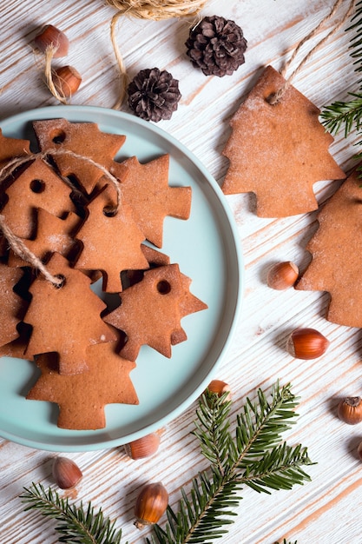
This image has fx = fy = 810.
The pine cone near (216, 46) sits 38cm from the camera.
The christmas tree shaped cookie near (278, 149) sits 40cm from the camera.
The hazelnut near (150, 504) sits 41cm from the camera.
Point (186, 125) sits 40cm from the camera.
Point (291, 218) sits 41cm from the camera.
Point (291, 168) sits 40cm from the camera.
